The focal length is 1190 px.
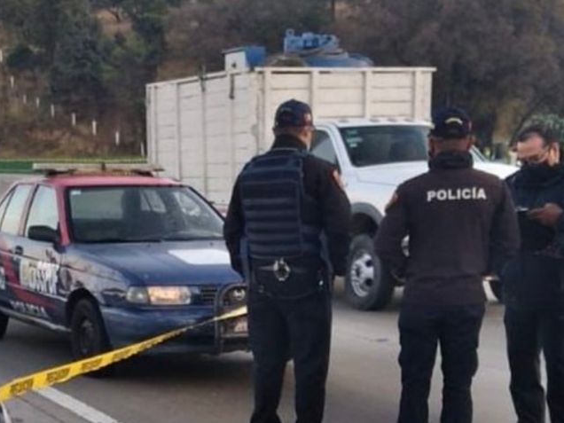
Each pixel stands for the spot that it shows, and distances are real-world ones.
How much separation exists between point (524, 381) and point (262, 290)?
1597 millimetres

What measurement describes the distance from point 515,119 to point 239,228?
5820cm

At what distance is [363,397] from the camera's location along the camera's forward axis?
27.2 ft

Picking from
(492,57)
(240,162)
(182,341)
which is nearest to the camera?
(182,341)

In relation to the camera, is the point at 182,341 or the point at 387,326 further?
the point at 387,326

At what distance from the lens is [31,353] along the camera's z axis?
393 inches

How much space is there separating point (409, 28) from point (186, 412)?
5199 cm

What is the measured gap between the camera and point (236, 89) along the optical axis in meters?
15.5

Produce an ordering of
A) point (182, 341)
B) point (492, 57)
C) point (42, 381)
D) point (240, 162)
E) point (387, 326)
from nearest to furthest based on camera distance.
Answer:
point (42, 381) → point (182, 341) → point (387, 326) → point (240, 162) → point (492, 57)

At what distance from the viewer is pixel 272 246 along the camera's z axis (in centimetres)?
618

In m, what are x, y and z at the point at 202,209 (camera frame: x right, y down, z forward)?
(-0.67, -0.01, 9.99)

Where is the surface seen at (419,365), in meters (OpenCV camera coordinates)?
(0.67, 0.75, 5.81)

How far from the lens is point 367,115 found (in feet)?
50.4

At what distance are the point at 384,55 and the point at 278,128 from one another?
53.6m

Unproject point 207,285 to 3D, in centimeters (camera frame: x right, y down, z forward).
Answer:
(-53, 52, 836)

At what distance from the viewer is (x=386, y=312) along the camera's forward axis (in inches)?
490

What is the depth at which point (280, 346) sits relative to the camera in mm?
6262

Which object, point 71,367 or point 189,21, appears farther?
point 189,21

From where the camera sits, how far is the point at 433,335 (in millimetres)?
5794

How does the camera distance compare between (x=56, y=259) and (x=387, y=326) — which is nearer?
(x=56, y=259)

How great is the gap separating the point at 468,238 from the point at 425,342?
0.55 m

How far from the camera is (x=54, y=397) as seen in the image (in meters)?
8.26

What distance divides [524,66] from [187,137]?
42.2 metres
